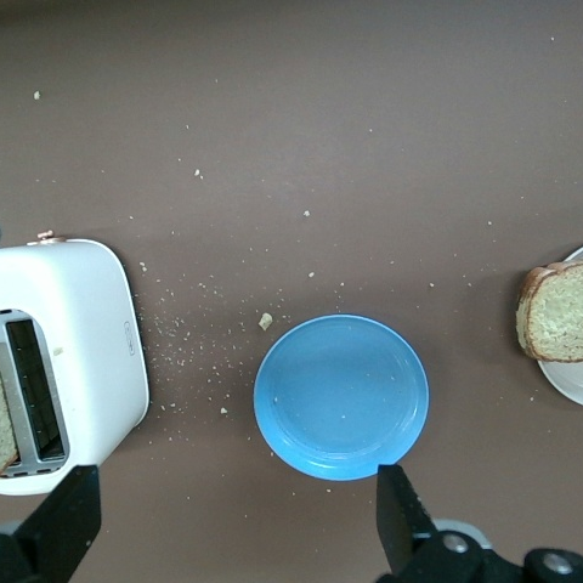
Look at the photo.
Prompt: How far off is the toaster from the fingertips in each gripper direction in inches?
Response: Move 6.9 inches to the left, 1.5 inches up and 9.1 inches forward.

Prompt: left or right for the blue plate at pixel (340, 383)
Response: Pretty sure it's right.

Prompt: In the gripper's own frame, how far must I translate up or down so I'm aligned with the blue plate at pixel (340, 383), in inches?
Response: For the arm to point straight at the blue plate at pixel (340, 383), its up/down shift in the gripper's frame is 2.8 inches down.

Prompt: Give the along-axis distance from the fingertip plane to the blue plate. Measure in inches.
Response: 15.0 inches or so.

